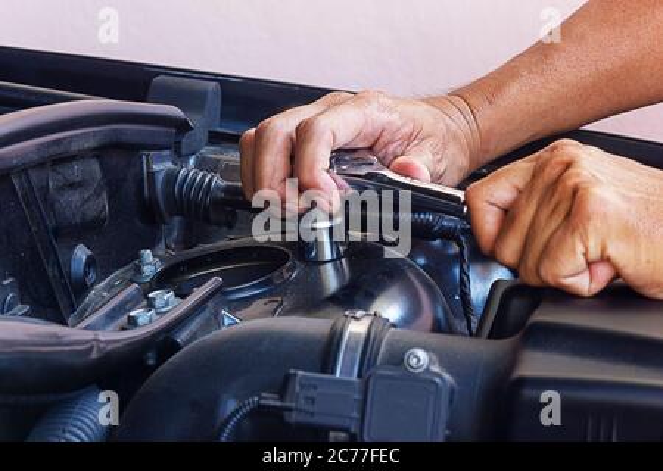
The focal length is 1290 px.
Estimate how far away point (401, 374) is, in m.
0.617
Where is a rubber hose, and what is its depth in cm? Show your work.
Pixel: (72, 420)
Opposite edges: (27, 439), (103, 404)
Size in the image = √((103 - 27)² + (439 - 404)²) = 84 px
Physical size ≈ 4.5 cm
Distance from the camera = focal length · physical size / size in the image = 1290 · 4.5 / 84 = 69.1 cm
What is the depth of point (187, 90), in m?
1.074
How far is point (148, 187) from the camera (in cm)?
92.6
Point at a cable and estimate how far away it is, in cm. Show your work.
Pixel: (460, 240)
Opposite edges: (430, 212), (473, 334)
Size in the image = √((473 - 430)² + (334 - 212)²) = 129 px
Physical size ≈ 8.9 cm
Distance from the camera = focal length · physical size / size in the image = 1290 · 8.9 / 129 = 89.0 cm
